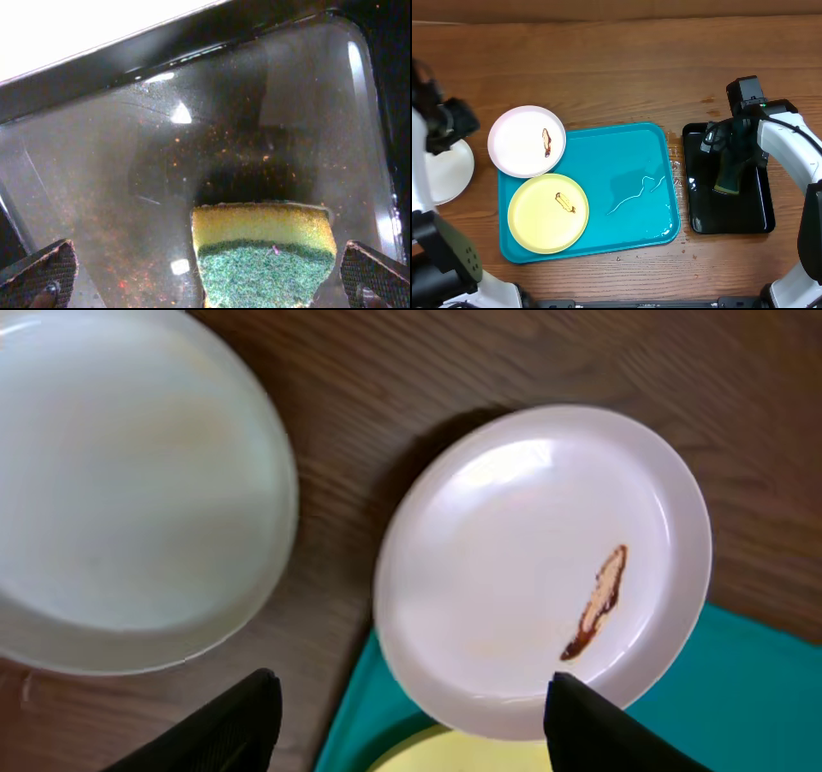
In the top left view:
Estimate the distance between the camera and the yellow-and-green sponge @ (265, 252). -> The depth of the yellow-and-green sponge @ (265, 252) is 0.10 m.
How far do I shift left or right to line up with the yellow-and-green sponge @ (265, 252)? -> The left/right displacement of the yellow-and-green sponge @ (265, 252) relative to the tool tip is 0.02 m right.
